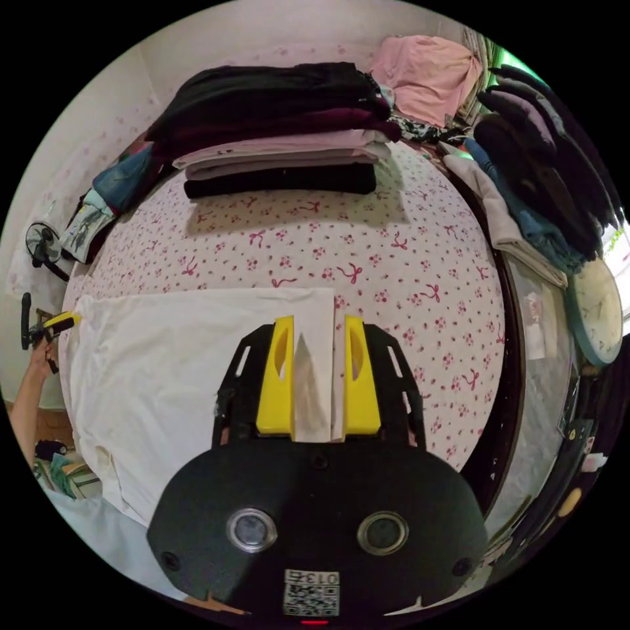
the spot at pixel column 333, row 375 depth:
0.18 m
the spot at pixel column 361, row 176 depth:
0.22 m
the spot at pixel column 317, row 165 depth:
0.21 m
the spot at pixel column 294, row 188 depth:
0.25 m
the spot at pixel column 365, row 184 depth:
0.23 m
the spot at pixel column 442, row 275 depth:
0.21 m
